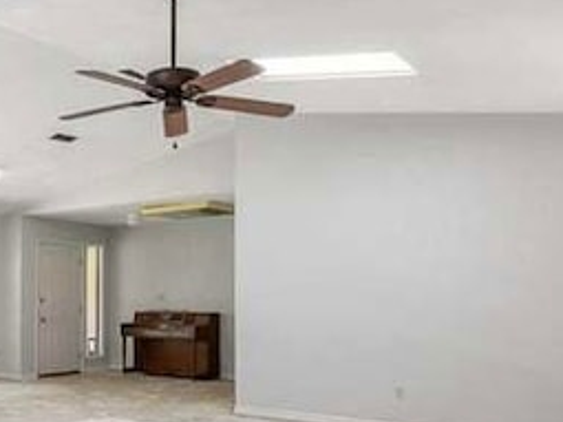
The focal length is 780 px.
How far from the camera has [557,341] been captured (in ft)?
20.5

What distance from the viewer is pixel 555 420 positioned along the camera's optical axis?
619cm

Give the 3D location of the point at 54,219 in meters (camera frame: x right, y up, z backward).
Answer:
(-3.14, -0.11, -10.50)

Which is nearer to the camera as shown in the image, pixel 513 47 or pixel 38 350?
pixel 513 47

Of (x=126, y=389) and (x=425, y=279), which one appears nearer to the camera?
(x=425, y=279)

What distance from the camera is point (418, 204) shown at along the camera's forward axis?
22.4ft

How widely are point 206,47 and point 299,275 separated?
2.75 metres

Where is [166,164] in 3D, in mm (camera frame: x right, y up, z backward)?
(-1341, 537, -9046)

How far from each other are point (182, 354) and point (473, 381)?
4.73m

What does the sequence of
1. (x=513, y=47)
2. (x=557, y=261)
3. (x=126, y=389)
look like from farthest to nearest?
1. (x=126, y=389)
2. (x=557, y=261)
3. (x=513, y=47)

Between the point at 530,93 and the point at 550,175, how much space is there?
0.87 meters

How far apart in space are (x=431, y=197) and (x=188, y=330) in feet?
14.7

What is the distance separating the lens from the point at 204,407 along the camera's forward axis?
773 centimetres

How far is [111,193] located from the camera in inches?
368

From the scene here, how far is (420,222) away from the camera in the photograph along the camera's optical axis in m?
6.79

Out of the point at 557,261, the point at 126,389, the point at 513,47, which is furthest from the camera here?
the point at 126,389

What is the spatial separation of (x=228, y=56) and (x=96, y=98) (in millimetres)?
1982

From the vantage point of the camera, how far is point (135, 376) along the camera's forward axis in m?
10.3

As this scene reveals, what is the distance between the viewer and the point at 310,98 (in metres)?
6.38

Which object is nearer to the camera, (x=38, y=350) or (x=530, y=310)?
(x=530, y=310)

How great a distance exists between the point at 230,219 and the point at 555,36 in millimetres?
6665

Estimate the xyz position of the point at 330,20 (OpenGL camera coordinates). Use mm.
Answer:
(237, 1021, -4457)

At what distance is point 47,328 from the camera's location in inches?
402
